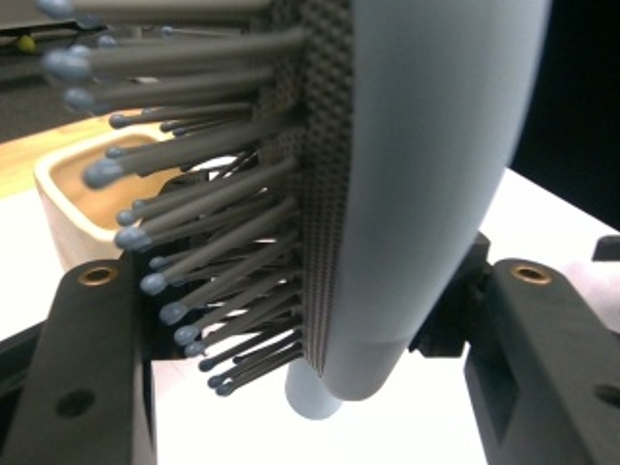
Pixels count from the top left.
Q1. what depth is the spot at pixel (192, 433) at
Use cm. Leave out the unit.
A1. 25.0

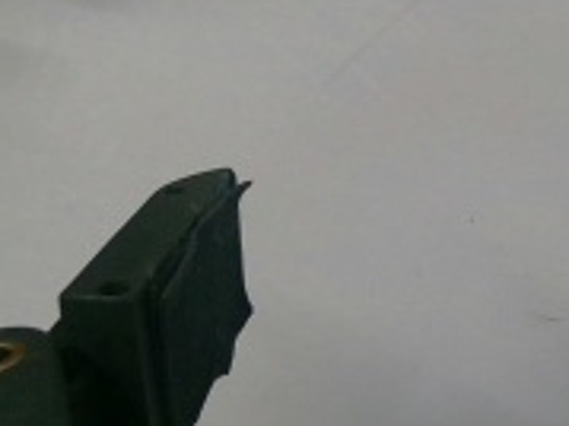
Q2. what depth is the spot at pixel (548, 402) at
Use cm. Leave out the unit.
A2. 14.0

